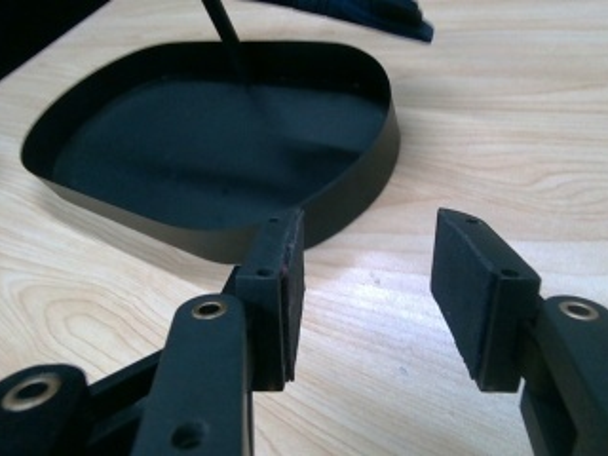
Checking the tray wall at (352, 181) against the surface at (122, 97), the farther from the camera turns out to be the surface at (122, 97).
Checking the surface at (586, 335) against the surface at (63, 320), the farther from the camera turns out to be the surface at (63, 320).
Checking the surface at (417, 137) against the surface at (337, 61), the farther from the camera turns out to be the surface at (337, 61).
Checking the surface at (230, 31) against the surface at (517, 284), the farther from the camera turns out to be the surface at (230, 31).
